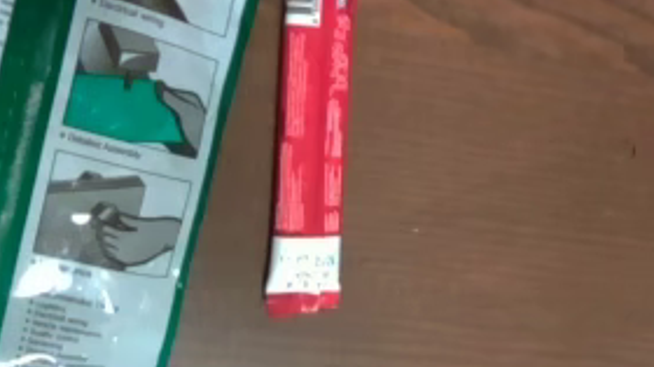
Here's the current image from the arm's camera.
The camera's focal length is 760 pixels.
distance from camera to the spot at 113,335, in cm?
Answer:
28.7
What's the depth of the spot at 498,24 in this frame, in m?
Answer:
0.338
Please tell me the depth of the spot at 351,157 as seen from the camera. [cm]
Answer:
32.3
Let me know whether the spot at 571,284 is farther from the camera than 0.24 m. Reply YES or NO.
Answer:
YES
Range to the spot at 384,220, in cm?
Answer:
33.1
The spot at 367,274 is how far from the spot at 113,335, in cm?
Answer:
11.1
